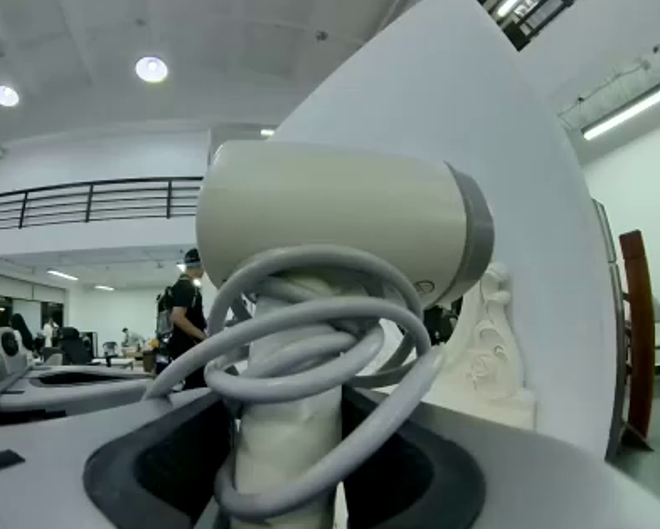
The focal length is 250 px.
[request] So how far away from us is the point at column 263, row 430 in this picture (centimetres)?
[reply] About 8.2 centimetres
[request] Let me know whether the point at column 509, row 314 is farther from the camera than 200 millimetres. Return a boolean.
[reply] True
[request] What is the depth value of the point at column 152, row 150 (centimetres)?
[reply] About 386.7 centimetres
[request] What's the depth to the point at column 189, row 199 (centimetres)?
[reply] About 392.6 centimetres
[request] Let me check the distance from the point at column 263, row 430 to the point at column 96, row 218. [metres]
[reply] About 5.156 metres
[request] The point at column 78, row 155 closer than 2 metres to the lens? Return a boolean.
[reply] False
